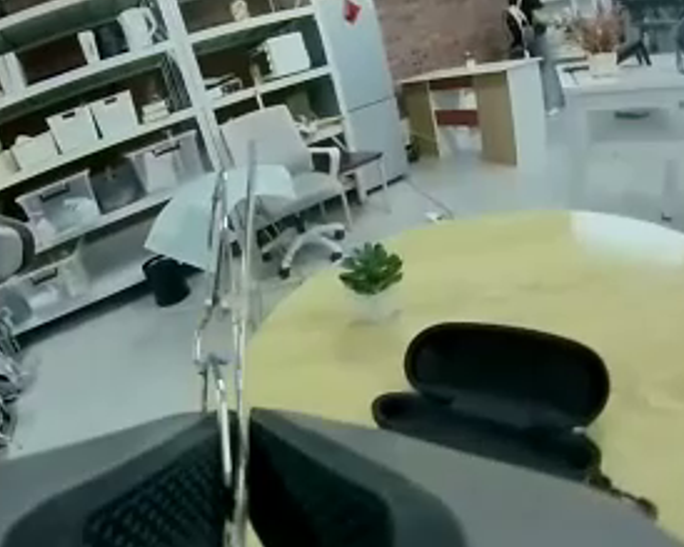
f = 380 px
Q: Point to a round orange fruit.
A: Not visible
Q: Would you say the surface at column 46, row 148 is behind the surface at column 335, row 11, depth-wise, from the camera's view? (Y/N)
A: N
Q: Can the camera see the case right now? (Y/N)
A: Y
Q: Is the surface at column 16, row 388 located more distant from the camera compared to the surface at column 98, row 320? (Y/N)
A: N
